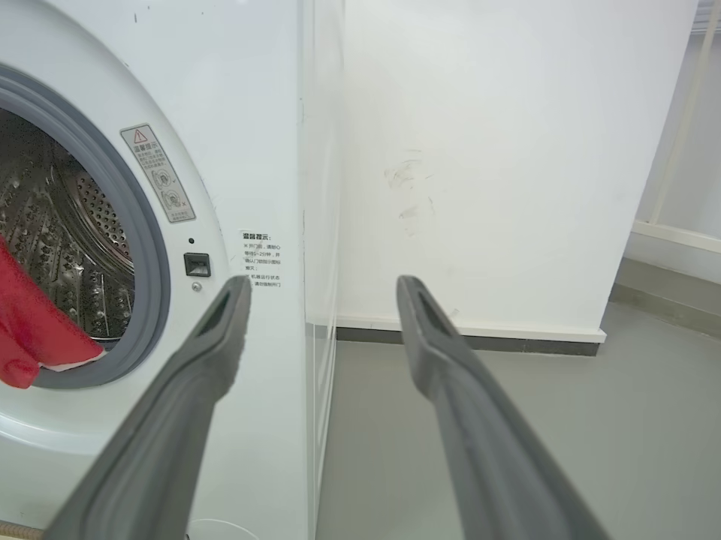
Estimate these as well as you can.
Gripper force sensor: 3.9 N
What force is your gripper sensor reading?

3.9 N

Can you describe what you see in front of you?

A white front-loading washing machine with red fabric hanging from its drum stands on the left, with a white wall and grey floor to the right and two grey gripper fingers in the foreground.

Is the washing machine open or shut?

It is open, with the inside of the drum visible.

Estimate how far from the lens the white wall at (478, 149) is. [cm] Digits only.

84.4

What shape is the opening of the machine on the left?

The opening is round.

